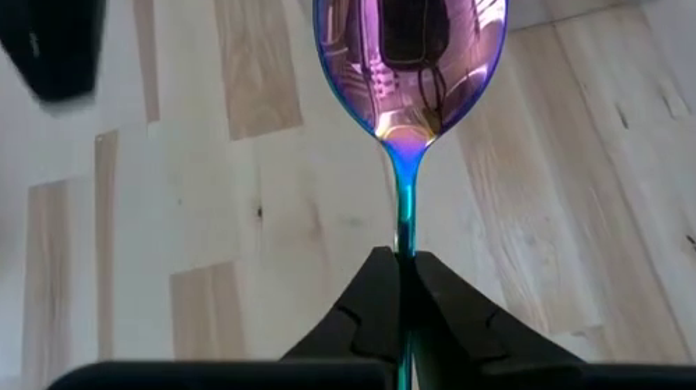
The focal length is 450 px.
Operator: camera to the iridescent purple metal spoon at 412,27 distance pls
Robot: 9.6 centimetres
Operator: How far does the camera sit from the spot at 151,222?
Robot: 27.1 centimetres
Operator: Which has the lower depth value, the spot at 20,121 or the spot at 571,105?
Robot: the spot at 571,105
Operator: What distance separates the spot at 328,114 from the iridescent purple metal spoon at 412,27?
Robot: 18.4 centimetres
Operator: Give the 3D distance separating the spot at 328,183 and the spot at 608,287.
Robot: 15.9 centimetres
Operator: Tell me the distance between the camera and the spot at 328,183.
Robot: 26.3 centimetres
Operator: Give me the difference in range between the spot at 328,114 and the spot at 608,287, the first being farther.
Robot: 5.1 centimetres
